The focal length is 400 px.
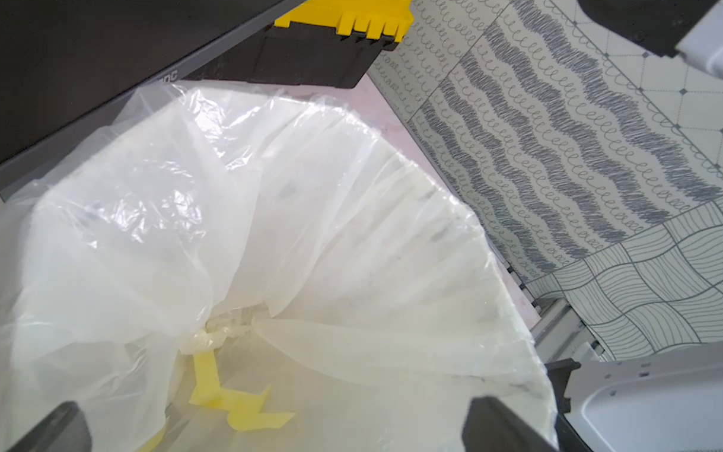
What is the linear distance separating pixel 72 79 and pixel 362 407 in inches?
9.98

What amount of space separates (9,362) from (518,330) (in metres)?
0.21

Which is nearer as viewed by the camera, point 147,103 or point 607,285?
point 147,103

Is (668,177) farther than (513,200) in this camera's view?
No

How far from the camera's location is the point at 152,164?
15.0cm

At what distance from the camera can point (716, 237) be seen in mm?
625

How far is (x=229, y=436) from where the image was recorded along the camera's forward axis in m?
0.30

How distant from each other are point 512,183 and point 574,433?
437 mm

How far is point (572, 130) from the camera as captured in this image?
68.9 cm

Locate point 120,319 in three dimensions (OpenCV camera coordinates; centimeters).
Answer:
(-9.5, 3.5, 14.3)

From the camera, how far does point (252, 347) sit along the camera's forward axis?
0.35 metres

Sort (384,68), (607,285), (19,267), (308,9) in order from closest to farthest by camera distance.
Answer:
(19,267), (308,9), (607,285), (384,68)

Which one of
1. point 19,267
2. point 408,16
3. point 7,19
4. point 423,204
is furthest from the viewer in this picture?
point 408,16

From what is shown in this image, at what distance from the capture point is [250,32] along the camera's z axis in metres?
0.36

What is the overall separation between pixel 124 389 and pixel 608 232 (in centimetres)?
72.4

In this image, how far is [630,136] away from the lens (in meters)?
0.65

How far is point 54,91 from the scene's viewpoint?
0.18 metres

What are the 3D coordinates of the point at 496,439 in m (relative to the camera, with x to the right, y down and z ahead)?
(0.028, 0.044, 0.099)

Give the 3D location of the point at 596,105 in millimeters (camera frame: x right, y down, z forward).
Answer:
(332, -168, 658)

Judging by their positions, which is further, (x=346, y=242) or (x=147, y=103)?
(x=346, y=242)

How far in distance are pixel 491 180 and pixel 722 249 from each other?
30.1 cm

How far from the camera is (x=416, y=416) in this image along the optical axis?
0.24 m

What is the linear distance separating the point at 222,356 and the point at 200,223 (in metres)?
0.23
